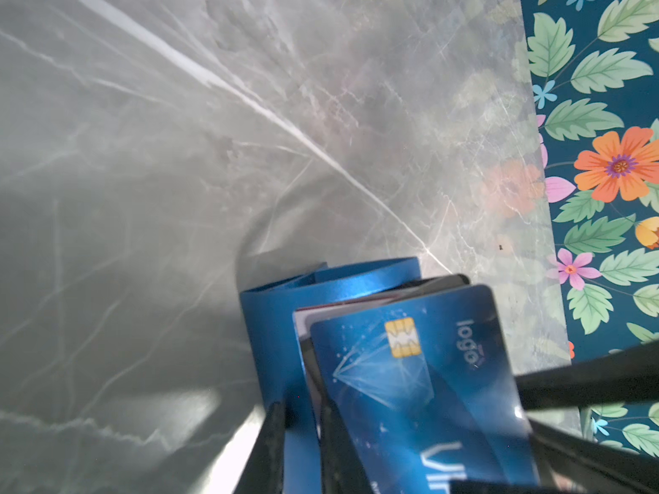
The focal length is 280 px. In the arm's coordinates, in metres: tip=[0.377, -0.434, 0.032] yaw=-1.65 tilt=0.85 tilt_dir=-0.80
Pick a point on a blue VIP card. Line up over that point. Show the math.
Blue VIP card: at (412, 359)
Where the gripper would land: (304, 418)
Error right in the image ≈ 0.010 m
Error up in the image ≈ 0.021 m
Image right, in the arm's axes = (cos(yaw), sin(yaw)) = (cos(-1.65), sin(-1.65)) = (-0.079, -0.997)
Image up, in the arm's axes = (-sin(yaw), cos(yaw)) = (0.997, -0.079)
Move = error right · image right + error up · image up = 0.010 · (-0.079, -0.997) + 0.021 · (0.997, -0.079) = (0.020, -0.012) m
New position = tip + move = (0.377, -0.434) + (0.020, -0.012) = (0.397, -0.446) m
Length of the move = √(0.020² + (-0.012)²) = 0.023 m
Lined up before the move (within 0.02 m)? 0.023 ≥ 0.02, so no
